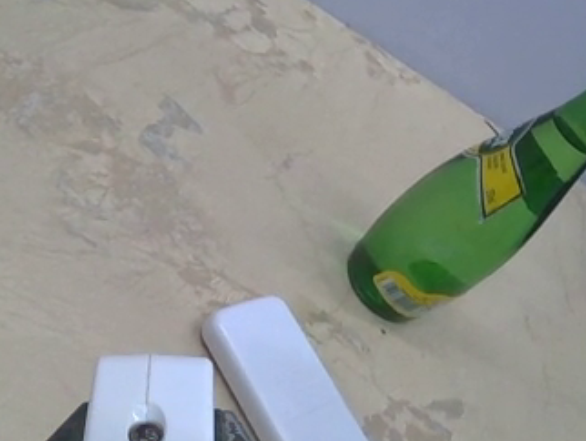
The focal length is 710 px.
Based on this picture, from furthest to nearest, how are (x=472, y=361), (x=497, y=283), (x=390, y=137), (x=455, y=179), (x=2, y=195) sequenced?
(x=390, y=137)
(x=497, y=283)
(x=472, y=361)
(x=455, y=179)
(x=2, y=195)

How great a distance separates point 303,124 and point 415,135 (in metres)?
0.135

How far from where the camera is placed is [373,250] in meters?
0.435

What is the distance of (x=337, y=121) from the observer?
1.846 ft

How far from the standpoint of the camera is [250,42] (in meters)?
0.555

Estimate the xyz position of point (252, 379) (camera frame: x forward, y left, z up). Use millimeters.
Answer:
(330, 19, -75)

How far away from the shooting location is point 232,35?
0.547m

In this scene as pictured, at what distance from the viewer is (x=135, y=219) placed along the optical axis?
372mm

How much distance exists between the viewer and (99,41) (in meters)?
0.446

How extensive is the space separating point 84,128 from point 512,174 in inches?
8.95

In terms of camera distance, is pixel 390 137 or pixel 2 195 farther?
pixel 390 137

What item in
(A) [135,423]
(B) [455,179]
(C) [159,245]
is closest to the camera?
(A) [135,423]

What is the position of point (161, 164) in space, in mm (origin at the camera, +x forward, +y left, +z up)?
(411, 77, 32)

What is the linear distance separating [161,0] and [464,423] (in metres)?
0.352

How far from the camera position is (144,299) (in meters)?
0.342

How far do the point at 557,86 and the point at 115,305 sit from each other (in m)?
0.531

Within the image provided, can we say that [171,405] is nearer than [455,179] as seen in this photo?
Yes

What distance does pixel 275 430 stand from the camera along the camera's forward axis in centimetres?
32.1

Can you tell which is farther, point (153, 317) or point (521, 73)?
point (521, 73)

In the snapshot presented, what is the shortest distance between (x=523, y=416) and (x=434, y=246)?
5.99 inches

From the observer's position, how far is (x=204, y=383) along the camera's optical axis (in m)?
0.106

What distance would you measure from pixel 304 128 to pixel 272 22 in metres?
0.119

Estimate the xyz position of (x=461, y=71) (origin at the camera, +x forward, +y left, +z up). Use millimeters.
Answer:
(708, -154, 136)
